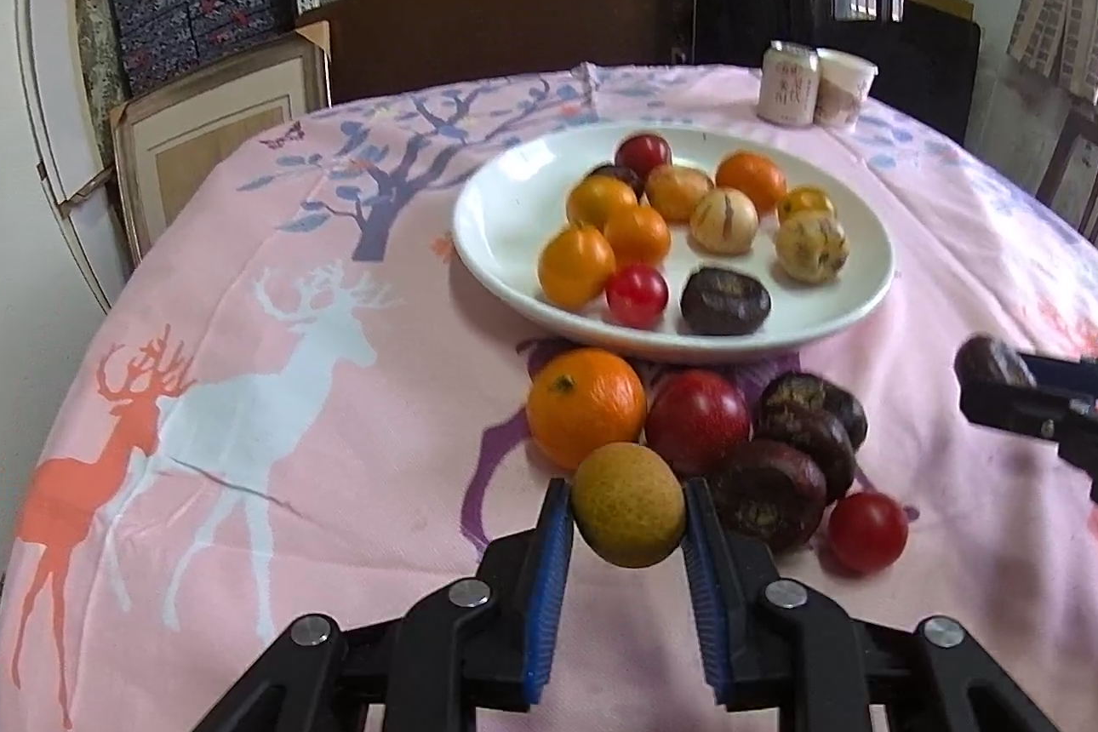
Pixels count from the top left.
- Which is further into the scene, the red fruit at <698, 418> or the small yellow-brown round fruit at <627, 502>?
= red fruit
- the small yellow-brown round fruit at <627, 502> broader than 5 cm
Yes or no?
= no
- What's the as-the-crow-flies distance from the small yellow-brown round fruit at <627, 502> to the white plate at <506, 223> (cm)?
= 23.9
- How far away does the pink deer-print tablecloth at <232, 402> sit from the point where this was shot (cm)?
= 20.3
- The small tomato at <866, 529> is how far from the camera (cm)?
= 15.5
